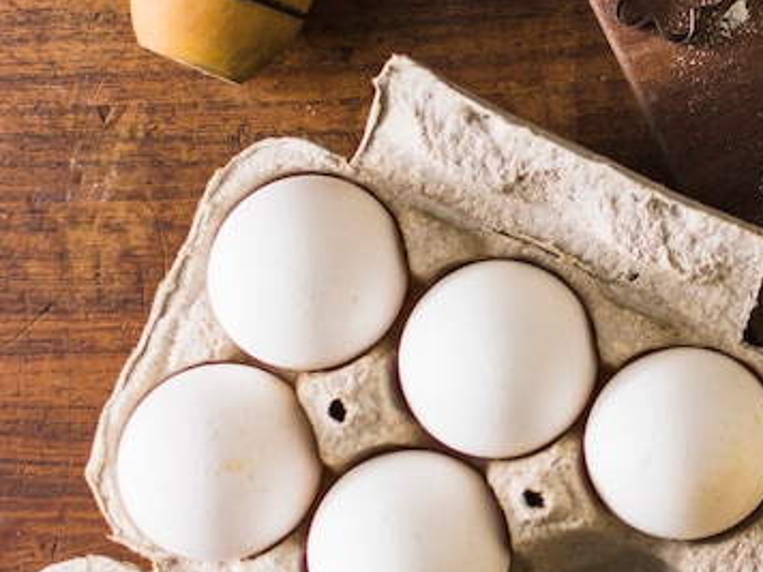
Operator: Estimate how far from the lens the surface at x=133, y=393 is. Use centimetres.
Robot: 53
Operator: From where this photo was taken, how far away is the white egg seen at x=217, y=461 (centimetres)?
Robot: 50
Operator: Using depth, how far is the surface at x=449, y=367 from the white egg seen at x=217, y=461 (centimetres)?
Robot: 6
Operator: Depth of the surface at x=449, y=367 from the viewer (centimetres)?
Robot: 50
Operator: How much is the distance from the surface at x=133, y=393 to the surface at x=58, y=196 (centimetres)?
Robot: 7
